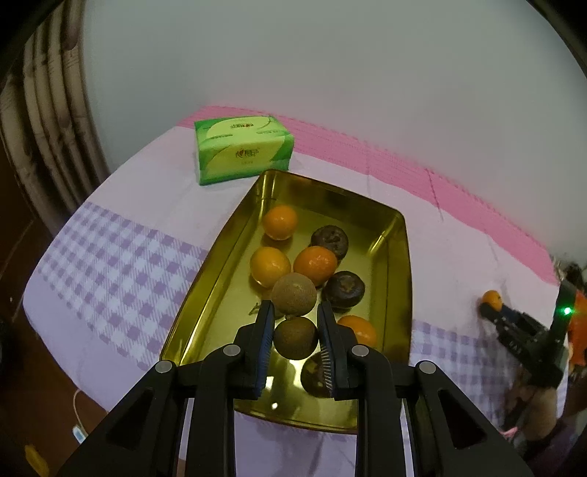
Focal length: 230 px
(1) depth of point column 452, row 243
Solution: about 312mm
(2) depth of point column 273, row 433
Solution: about 136mm
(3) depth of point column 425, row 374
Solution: about 63mm
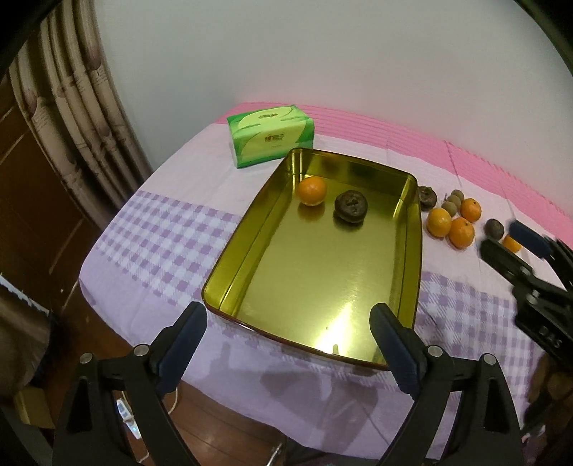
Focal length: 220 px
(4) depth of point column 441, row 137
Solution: about 394mm
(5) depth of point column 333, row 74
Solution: about 393mm
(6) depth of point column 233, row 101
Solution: about 543mm
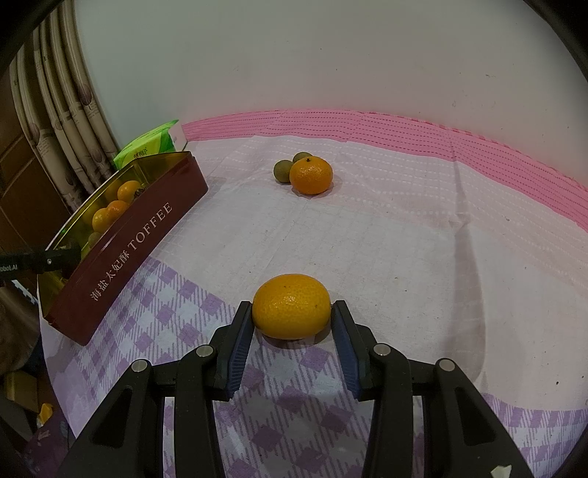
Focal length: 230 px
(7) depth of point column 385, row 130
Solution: about 283mm
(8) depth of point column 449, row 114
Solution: about 263mm
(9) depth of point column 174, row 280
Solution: about 159mm
